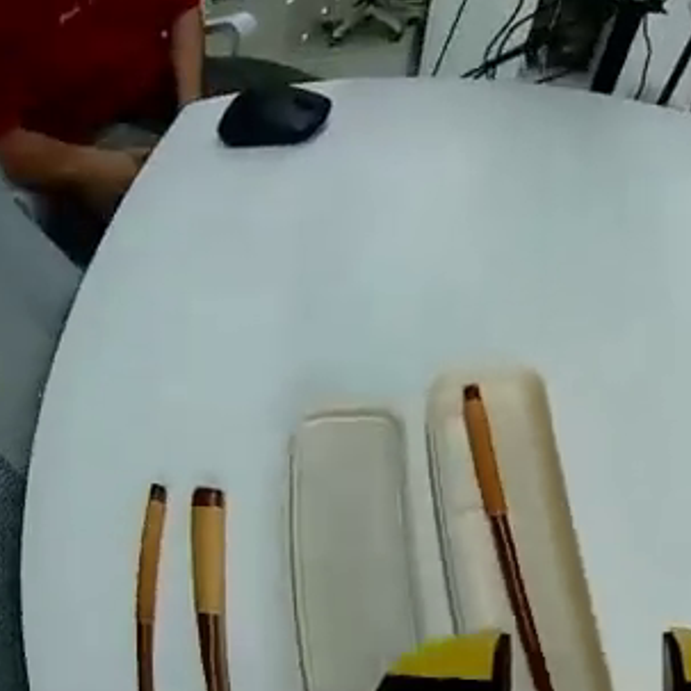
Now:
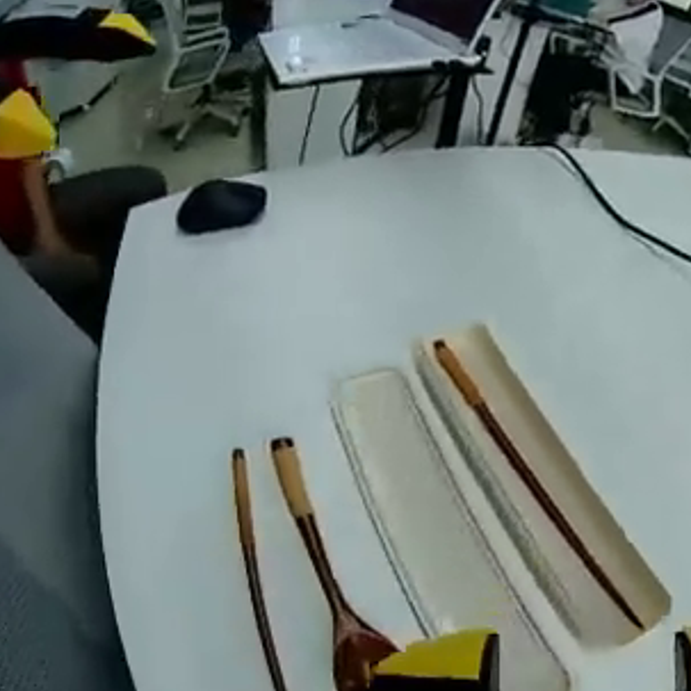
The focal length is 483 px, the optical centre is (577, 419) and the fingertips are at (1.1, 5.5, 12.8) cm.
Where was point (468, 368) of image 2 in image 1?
[499, 442]
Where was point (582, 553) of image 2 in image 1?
out of view
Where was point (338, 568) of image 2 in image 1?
out of view
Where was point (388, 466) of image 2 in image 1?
[336, 575]
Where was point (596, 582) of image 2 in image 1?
out of view
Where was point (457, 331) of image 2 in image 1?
[508, 374]
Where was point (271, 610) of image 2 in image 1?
out of view
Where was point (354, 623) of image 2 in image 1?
out of view
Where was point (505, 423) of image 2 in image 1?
[523, 546]
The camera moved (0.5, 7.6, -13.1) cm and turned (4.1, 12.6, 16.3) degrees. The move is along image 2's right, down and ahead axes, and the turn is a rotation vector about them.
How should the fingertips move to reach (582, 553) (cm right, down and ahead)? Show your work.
Match in image 1: out of view, so can't triangulate
Depth ≈ 26.9 cm
Right of the camera = (x - centre x) * depth / focal length = (582 - 577) * 26.9 / 483 = 0.3 cm
Down from the camera = (y - centre y) * depth / focal length = (553 - 419) * 26.9 / 483 = 7.5 cm
Offset = (right, down, depth) - fingertips = (0.3, 7.5, 26.9) - (1.1, 5.5, 12.8) = (-0.8, 2.0, 14.1) cm
Between the fingers? no
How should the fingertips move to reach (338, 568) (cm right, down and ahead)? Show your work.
Match in image 1: out of view, so can't triangulate
Depth ≈ 22.9 cm
Right of the camera ≈ -12.9 cm
Down from the camera ≈ 8.1 cm
Offset = (right, down, depth) - fingertips = (-12.9, 8.1, 22.9) - (1.1, 5.5, 12.8) = (-14.0, 2.6, 10.1) cm
Between the fingers? no
